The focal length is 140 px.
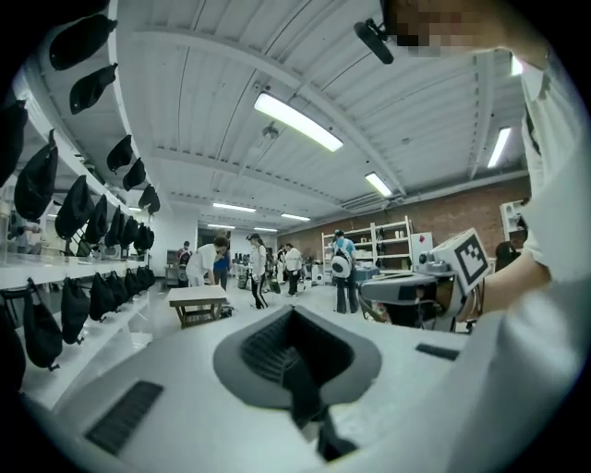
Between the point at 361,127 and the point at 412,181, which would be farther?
the point at 412,181

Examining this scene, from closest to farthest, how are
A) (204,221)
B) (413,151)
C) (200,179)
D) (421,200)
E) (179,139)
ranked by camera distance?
(179,139) → (413,151) → (200,179) → (421,200) → (204,221)

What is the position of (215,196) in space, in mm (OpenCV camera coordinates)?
(-2382, -1197, 3756)

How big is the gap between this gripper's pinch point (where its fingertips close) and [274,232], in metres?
5.617

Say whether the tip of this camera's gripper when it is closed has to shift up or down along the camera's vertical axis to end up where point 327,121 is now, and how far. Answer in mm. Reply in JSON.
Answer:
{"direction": "up", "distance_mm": 1646}

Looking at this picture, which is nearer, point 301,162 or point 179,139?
point 179,139

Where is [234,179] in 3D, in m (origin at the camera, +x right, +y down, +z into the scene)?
(-1.405, -1.303, 2.924)

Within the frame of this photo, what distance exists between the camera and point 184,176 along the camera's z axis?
2570 millimetres

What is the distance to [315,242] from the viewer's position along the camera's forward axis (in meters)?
5.186

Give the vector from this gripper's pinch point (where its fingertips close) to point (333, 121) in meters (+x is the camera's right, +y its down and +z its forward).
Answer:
(0.489, -1.536, 1.352)

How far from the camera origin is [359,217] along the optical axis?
14.670 ft

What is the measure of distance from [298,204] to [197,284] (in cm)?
370.2

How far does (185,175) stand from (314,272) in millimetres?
4977

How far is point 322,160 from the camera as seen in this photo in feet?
8.148

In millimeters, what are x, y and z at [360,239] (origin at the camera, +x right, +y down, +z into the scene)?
(2154, 116, 4338)

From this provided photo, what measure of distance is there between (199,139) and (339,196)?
3.804m

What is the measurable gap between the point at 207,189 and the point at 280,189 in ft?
6.578

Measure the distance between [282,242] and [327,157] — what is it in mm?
4077

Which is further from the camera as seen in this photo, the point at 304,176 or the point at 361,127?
the point at 304,176

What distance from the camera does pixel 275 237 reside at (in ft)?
18.689

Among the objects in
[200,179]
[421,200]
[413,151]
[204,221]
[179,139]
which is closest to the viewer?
[179,139]

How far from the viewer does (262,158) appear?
2.370 meters

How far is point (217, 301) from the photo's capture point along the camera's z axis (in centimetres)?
135.8

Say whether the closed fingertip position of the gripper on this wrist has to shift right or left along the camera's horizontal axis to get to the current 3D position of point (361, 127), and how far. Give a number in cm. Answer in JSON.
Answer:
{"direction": "right", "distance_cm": 96.7}

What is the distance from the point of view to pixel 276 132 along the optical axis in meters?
1.386

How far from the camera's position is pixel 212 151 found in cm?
201.7

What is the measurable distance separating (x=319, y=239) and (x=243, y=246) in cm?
300.0
